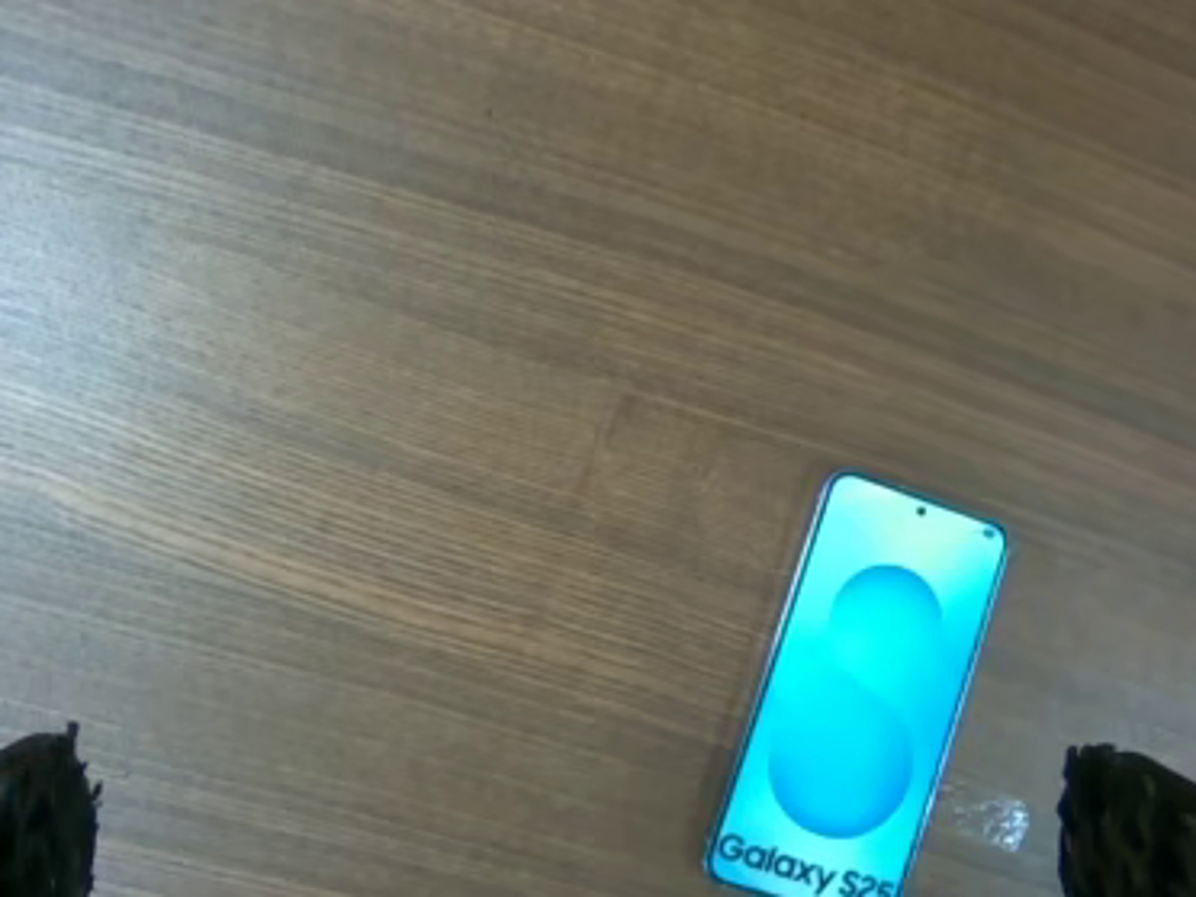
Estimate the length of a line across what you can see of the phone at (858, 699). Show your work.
True size ≈ 6.9 cm
Edges: (766, 670), (953, 730)
Size in the image = √((953 − 766)² + (730 − 670)²) = 196 px
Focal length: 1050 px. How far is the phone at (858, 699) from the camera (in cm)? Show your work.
Distance from the camera = focal length × true size / size in the image = 1050 × 6.9 / 196 = 37.0 cm
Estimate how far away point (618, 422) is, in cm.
36.0
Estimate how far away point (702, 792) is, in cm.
35.7
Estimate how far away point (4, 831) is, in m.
0.082
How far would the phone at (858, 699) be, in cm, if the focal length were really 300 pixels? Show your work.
Distance from the camera = focal length × true size / size in the image = 300 × 6.9 / 196 = 10.6 cm
